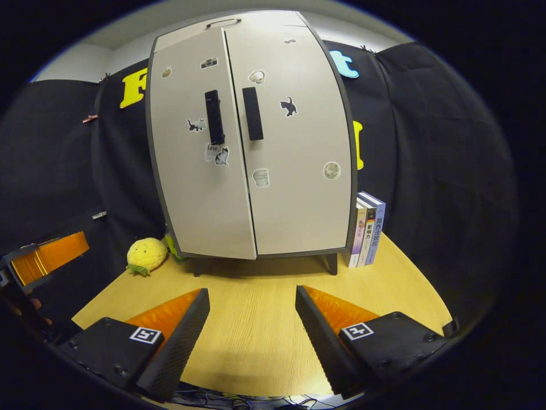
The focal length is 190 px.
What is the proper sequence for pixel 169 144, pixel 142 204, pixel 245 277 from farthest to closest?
pixel 142 204, pixel 245 277, pixel 169 144

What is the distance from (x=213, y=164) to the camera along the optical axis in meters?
0.375

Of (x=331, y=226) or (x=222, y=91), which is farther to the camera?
(x=331, y=226)

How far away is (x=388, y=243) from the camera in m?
0.632

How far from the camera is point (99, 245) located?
2.227 feet

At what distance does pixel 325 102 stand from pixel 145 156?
0.805 m

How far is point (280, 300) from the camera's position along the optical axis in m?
0.436

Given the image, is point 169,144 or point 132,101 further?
point 132,101

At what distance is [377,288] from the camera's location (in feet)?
1.373

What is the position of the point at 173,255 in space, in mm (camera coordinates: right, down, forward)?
(-405, 239, 637)

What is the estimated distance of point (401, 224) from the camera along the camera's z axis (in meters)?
0.889

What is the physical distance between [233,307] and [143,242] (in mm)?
489

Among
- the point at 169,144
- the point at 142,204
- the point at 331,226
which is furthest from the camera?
the point at 142,204

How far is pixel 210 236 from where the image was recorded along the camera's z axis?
17.47 inches

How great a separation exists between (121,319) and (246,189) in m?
0.587

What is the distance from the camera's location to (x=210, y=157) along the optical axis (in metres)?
0.370

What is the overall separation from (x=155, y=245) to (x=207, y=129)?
1.876 ft

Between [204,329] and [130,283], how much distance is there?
38.8cm

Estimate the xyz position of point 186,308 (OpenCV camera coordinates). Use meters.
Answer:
(-0.057, 0.082, 0.095)

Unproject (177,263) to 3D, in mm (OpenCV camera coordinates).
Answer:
(-375, 267, 618)

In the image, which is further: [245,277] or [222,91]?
[245,277]

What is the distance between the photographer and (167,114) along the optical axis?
0.338m

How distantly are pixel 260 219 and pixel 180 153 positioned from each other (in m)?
0.264
